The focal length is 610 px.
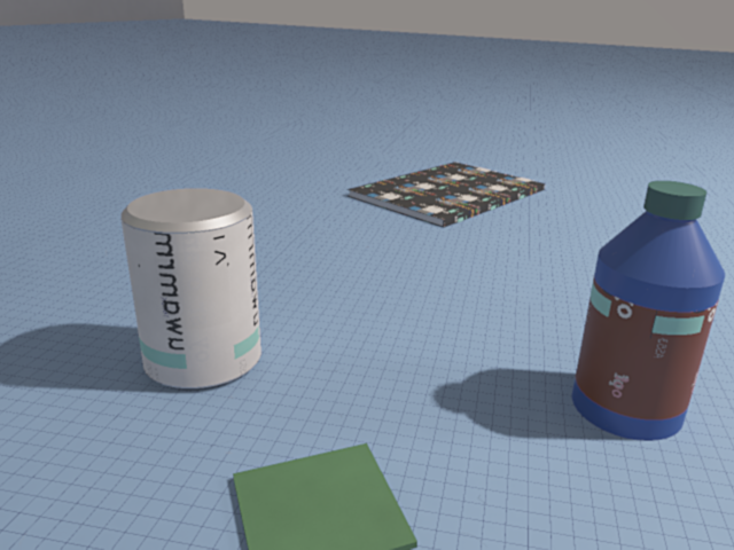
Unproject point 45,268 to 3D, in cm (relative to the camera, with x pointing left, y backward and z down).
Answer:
(27.7, -55.4, -0.5)

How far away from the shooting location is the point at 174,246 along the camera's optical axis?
0.347 meters

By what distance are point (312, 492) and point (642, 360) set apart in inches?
7.44

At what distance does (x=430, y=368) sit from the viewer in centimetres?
41.5

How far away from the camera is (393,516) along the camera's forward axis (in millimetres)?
291

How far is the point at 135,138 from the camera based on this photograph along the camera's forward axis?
1030 millimetres

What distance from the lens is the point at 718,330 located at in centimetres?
46.8

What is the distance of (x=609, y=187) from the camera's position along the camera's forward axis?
84.0cm

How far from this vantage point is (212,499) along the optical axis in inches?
12.11

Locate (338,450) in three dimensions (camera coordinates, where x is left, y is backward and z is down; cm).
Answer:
(1.5, -33.3, 9.5)

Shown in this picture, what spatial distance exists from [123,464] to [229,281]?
0.368 feet

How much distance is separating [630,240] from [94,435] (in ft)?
1.028

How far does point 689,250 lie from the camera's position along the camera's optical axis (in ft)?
1.018

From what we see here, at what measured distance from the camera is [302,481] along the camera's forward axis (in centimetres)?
31.2

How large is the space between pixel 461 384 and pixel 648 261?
14.4 centimetres

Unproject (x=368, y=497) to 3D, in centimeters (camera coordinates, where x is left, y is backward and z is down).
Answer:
(-0.1, -30.2, 10.9)

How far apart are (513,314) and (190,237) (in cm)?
26.2

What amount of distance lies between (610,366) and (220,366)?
23.2cm
